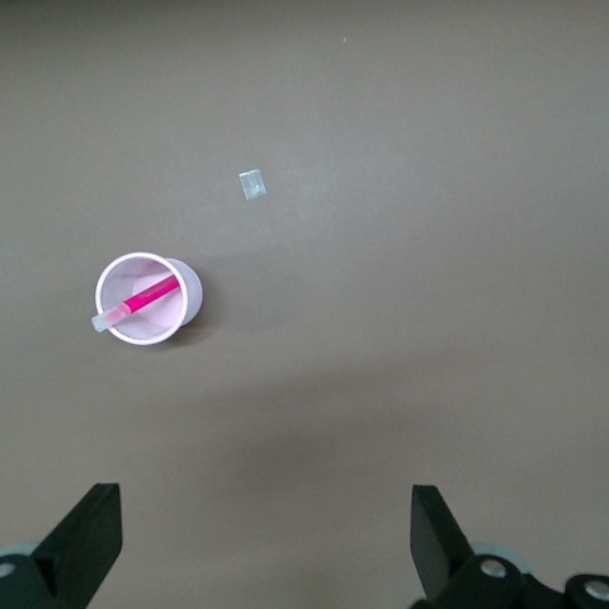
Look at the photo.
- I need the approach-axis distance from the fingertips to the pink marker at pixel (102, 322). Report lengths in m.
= 0.314
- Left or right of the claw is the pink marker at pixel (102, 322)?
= left
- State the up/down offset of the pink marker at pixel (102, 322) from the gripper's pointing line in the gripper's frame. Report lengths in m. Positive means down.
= -0.022
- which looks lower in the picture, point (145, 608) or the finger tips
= point (145, 608)
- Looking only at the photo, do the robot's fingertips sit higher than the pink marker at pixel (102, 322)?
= no
